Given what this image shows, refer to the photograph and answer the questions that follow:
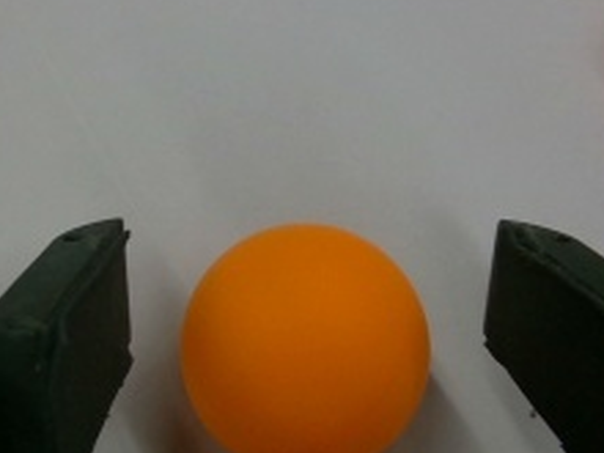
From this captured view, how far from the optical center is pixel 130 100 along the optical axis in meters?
0.138

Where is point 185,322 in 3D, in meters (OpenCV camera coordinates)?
(-0.019, 0.015, 0.095)

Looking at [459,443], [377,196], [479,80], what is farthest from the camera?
[479,80]

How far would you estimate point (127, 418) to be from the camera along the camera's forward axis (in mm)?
107

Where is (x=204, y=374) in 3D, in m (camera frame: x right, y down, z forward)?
(-0.015, 0.022, 0.088)

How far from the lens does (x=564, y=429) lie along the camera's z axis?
8.0 cm

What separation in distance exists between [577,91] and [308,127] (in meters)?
0.075

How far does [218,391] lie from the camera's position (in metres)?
0.086

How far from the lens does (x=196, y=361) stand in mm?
89

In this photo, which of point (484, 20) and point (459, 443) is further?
point (484, 20)

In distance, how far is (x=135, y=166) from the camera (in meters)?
0.131

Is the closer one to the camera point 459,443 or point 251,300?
point 251,300

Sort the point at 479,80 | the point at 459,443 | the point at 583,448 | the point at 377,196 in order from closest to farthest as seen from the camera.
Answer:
the point at 583,448 → the point at 459,443 → the point at 377,196 → the point at 479,80

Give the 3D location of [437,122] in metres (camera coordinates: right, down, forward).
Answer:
(0.033, -0.026, 0.151)

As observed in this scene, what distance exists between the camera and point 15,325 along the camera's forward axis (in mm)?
62

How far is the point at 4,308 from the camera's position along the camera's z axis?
6.5 cm

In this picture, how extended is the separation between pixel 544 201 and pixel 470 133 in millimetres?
24

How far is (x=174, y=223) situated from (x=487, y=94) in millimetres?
88

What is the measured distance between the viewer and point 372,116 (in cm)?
14.8

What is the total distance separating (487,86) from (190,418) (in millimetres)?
112

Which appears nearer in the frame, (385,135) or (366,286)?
(366,286)

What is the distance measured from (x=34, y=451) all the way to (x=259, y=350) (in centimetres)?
3.1
